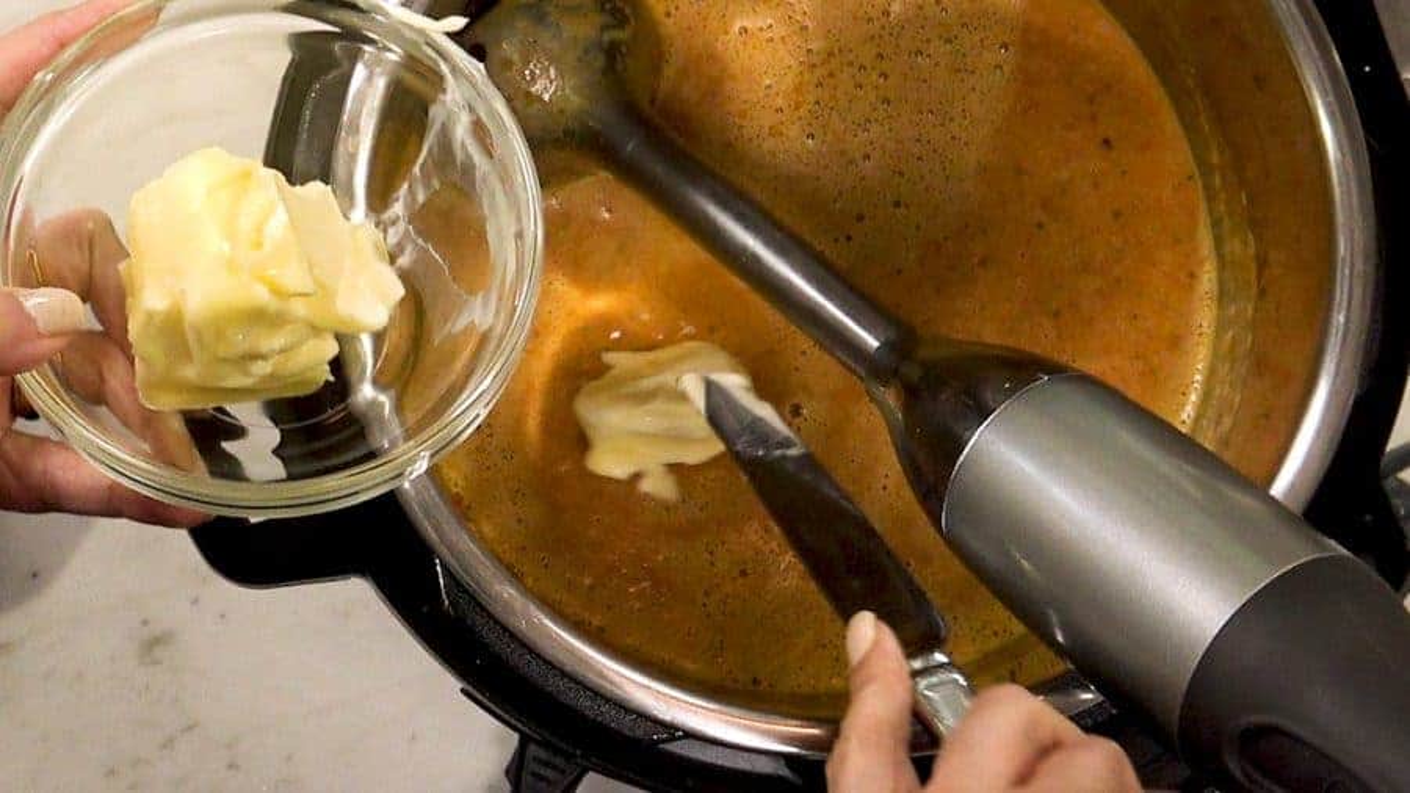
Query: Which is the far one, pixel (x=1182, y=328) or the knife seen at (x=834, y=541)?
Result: The farther one is pixel (x=1182, y=328).
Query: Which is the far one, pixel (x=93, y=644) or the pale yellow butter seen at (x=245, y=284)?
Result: The farther one is pixel (x=93, y=644).
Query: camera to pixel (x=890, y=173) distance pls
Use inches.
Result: Depth: 17.9 inches.
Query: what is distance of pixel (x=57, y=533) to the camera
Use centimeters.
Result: Approximately 43.3 centimeters.
